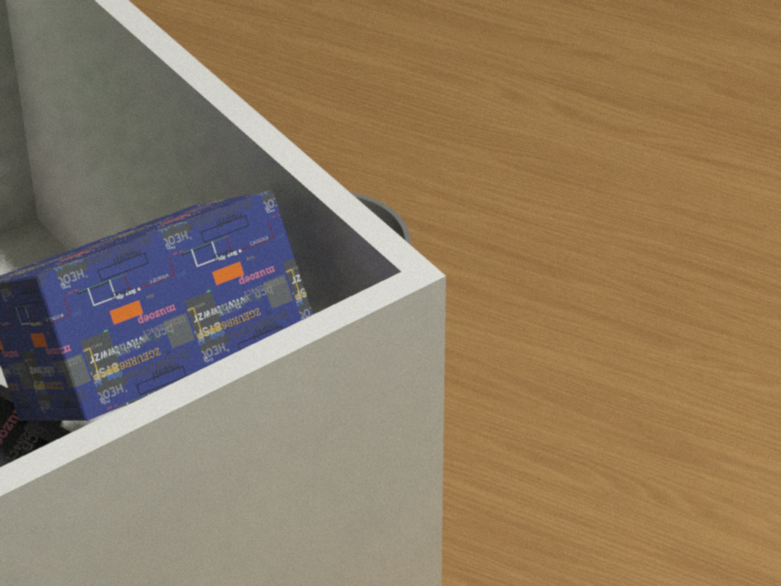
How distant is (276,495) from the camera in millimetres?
965

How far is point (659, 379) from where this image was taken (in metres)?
1.222

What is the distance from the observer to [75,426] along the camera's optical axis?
1.192 metres

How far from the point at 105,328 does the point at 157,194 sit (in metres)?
0.232

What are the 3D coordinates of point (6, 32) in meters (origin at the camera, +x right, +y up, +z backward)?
(-0.217, 0.147, -1.233)

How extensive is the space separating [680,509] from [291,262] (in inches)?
11.43

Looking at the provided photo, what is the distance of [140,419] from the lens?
0.888 m

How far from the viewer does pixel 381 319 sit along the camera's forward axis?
3.093ft

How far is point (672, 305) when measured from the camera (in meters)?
1.269

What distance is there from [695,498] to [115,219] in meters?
0.355

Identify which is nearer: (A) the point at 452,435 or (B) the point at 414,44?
(A) the point at 452,435

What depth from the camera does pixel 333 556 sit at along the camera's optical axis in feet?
3.340

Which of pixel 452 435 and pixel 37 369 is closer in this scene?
pixel 37 369

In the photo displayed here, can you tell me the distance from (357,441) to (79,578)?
0.143 metres

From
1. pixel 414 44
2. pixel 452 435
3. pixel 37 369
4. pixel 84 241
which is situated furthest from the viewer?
pixel 414 44

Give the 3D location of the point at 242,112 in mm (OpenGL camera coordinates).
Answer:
(-71, 86, -1043)

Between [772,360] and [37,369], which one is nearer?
[37,369]

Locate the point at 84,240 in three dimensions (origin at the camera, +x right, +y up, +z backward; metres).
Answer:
(-0.179, 0.031, -1.273)

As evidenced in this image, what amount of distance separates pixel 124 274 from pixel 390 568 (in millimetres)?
215

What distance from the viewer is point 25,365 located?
0.960 m

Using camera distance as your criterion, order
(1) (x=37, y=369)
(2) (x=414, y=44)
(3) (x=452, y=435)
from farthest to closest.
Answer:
1. (2) (x=414, y=44)
2. (3) (x=452, y=435)
3. (1) (x=37, y=369)

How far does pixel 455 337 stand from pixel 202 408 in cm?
36.7

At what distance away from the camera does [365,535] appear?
1.025 meters
